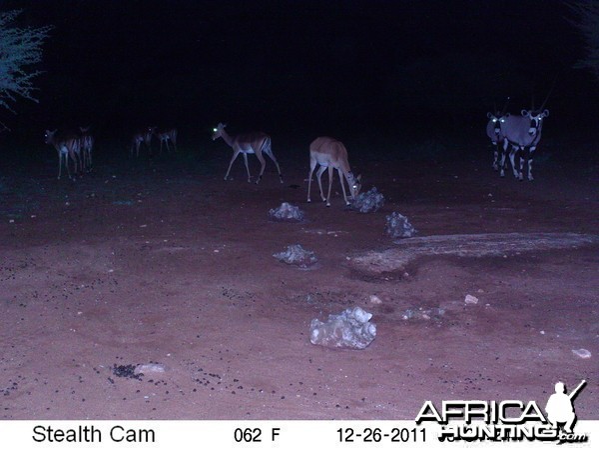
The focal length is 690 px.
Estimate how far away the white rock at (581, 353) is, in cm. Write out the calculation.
Endpoints: (572, 350), (591, 356)
Actual size: about 19.4 cm
Size in pixels = sqrt((591 - 572)^2 + (356 - 350)^2) = 20 px
Depth = focal length * actual size / size in pixels = 690 * 19.4 / 20 = 669.3 cm
